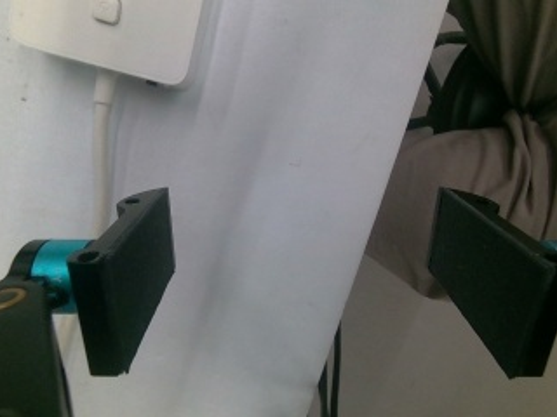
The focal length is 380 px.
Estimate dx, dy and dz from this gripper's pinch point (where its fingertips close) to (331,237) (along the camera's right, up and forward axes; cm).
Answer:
(2.7, -1.7, 13.5)

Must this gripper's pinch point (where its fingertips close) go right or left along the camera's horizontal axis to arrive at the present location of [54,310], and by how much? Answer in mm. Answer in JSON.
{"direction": "left", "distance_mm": 54}

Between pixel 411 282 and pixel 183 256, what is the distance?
1.099 feet

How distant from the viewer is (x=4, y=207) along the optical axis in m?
0.221

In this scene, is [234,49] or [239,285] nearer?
[234,49]

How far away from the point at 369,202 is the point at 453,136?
242 millimetres

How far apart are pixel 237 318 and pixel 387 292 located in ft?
2.854

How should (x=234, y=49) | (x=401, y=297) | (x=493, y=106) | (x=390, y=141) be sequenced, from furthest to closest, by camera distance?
(x=401, y=297) → (x=493, y=106) → (x=390, y=141) → (x=234, y=49)

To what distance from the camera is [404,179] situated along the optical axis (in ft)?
1.319

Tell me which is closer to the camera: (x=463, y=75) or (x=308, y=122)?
(x=308, y=122)

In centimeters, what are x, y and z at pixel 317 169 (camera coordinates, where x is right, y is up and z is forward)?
(2.4, 2.4, 23.5)

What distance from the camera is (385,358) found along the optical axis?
109.7 cm

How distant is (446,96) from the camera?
19.74 inches

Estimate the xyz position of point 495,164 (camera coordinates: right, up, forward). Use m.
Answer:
(0.227, 0.046, 0.400)

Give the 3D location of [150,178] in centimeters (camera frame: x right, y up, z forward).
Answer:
(-7.7, 1.8, 22.6)

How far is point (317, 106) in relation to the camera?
0.226m

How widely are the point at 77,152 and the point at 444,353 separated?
1.175 m

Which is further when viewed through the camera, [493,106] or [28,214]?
[493,106]

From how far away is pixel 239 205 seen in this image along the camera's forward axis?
235 millimetres

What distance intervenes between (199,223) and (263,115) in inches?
3.04

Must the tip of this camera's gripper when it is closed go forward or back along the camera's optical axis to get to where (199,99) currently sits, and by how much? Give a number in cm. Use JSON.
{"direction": "forward", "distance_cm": 10.6}

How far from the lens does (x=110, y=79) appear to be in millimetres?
194

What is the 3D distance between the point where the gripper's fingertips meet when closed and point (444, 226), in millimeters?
42

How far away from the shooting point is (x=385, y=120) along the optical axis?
0.232 meters

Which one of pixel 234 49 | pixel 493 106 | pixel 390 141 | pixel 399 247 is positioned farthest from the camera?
pixel 493 106

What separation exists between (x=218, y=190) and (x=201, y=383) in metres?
0.138

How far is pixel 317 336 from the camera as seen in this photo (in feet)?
0.860
